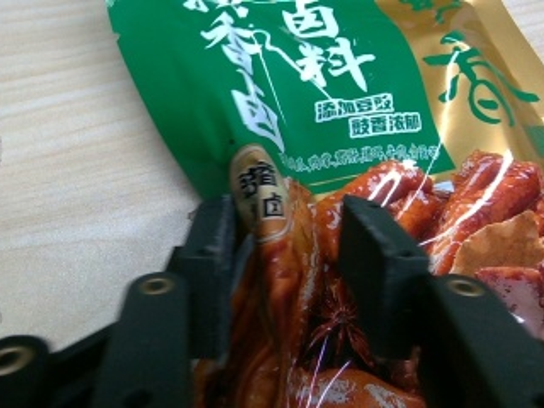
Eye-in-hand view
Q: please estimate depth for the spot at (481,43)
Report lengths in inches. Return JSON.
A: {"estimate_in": 6}
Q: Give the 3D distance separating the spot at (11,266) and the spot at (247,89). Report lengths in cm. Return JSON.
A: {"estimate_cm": 9}
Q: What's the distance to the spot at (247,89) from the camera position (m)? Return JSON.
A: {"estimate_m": 0.12}
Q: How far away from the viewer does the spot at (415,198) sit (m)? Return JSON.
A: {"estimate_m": 0.11}
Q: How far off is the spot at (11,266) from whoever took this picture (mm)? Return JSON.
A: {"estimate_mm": 105}
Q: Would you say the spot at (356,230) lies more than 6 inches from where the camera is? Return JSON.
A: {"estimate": false}
